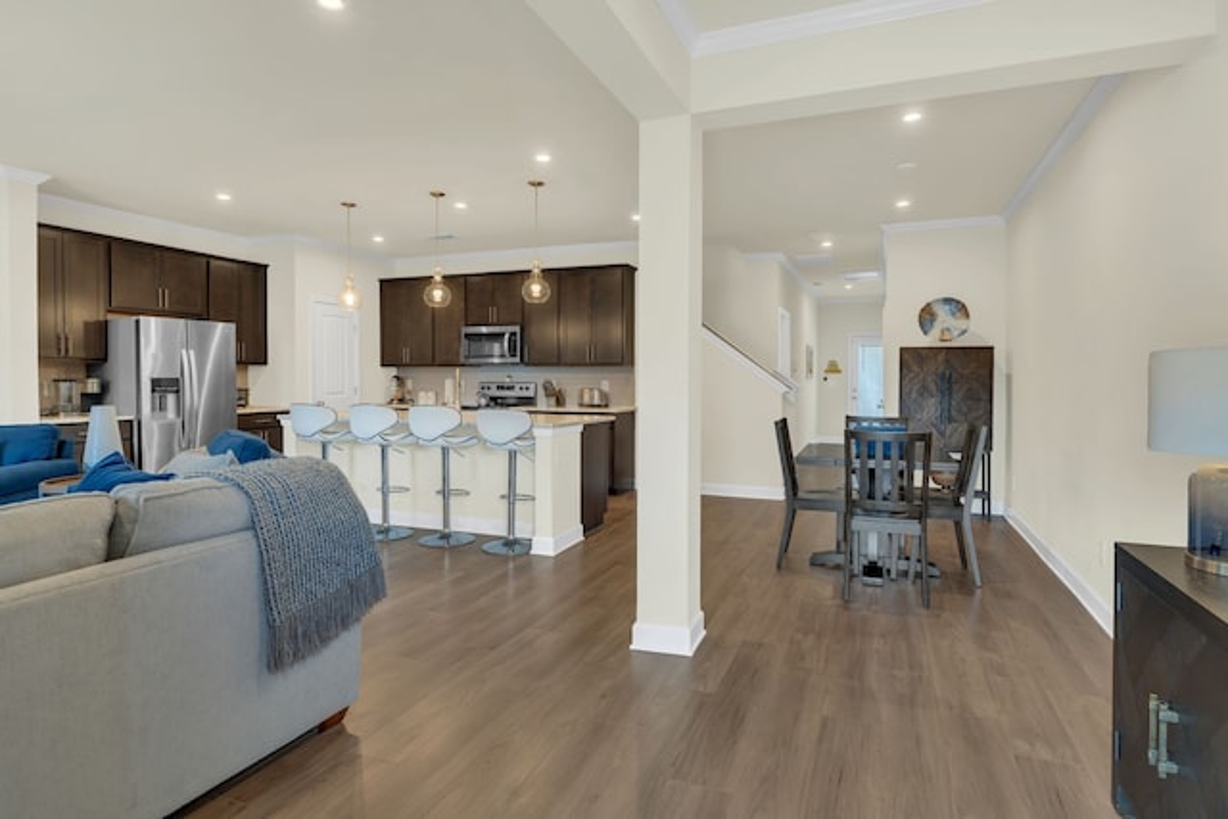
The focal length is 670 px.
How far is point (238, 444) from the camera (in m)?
2.826
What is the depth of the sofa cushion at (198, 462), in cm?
261.1
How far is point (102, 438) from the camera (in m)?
3.330
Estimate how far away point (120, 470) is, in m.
2.321
